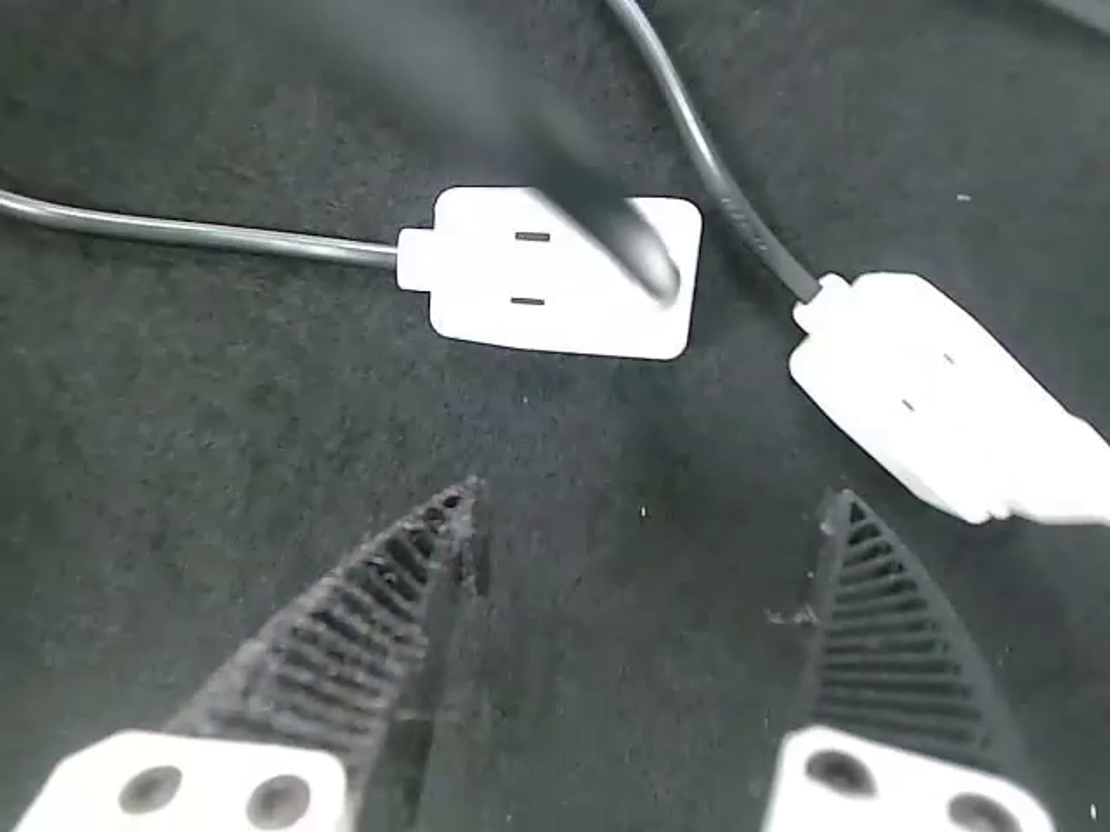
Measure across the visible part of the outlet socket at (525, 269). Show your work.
Real size ≈ 5.9 cm
Opposite edges: (398, 260), (694, 281)
Size in the image = √((694 - 398)² + (281 - 260)²) = 297 px
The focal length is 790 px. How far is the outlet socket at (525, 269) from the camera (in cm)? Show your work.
Distance from the camera = focal length · real size / size in the image = 790 · 5.9 / 297 = 15.7 cm
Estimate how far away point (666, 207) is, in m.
0.148
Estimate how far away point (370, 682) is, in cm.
8.9
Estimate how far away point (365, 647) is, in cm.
9.4
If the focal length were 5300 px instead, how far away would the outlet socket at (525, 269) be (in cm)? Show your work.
Distance from the camera = focal length · real size / size in the image = 5300 · 5.9 / 297 = 105.3 cm
